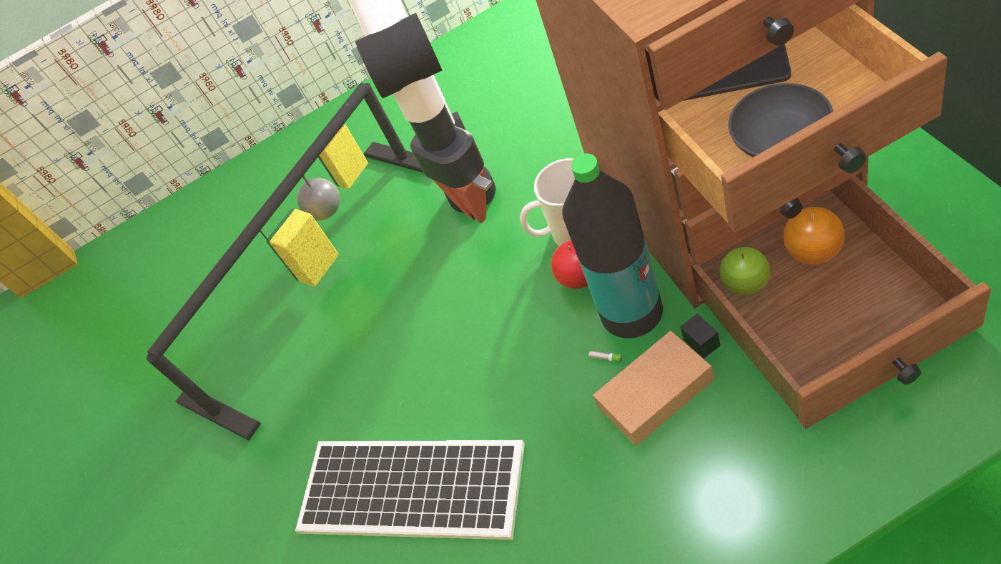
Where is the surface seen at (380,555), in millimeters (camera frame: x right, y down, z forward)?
(-154, 351, 1192)

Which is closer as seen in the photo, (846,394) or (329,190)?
(846,394)

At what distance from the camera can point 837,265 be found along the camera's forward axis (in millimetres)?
1230

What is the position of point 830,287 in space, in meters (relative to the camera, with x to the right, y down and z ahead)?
(0.433, 0.007, 1.215)

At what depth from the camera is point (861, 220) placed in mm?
1259

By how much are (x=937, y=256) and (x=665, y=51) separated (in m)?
0.47

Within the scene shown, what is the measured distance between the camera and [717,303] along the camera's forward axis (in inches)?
47.14

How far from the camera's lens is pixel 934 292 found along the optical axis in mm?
1168

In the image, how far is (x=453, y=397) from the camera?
1298 mm

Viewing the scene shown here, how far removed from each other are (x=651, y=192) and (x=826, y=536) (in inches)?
17.70

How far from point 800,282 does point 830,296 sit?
0.04 metres

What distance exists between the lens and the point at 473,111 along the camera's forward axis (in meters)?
1.63

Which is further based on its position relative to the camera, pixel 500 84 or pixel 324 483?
pixel 500 84

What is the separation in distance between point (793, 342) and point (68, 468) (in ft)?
3.56

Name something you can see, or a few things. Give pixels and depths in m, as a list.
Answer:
- battery [605, 356]: 1.254 m

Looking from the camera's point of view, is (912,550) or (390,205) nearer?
(390,205)

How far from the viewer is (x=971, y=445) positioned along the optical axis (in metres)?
1.06

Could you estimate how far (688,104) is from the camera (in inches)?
42.82
